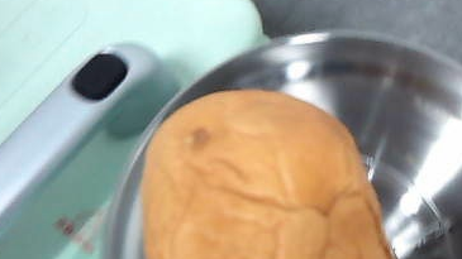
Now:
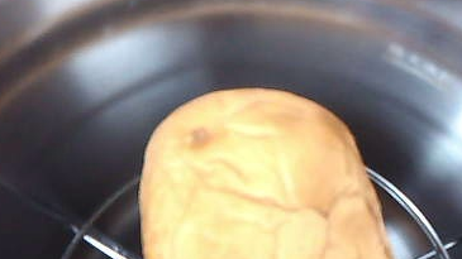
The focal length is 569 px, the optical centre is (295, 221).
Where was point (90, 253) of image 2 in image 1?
hidden
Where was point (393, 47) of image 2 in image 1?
[416, 100]
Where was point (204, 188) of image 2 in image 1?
moved
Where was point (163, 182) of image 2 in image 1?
moved
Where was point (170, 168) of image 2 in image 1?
moved
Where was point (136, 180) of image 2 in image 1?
hidden
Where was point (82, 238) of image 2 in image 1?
hidden
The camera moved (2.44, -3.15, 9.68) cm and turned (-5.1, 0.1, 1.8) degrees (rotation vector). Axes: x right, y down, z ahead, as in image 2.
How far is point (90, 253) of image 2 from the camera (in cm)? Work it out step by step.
Same point in image 1: hidden, so can't triangulate
Estimated depth ≈ 14.7 cm
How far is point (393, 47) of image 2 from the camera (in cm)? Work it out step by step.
Same point in image 1: (416, 100)
Lens distortion: small
With the camera's turn undone = (416, 100) rotated by (5.1, -0.1, -1.8) degrees = (413, 42)
Disparity in x = 413 - 393 = 20 px
Pixels from centre = 413 - 295 = 118 px
Depth = (focal length · move right - pixels from centre · move ahead) / disparity = (569 · 2.44 - 118 · 9.68) / 20 = (1388.36 - 1142.24) / 20 = 246.12 / 20 = 12.3 cm
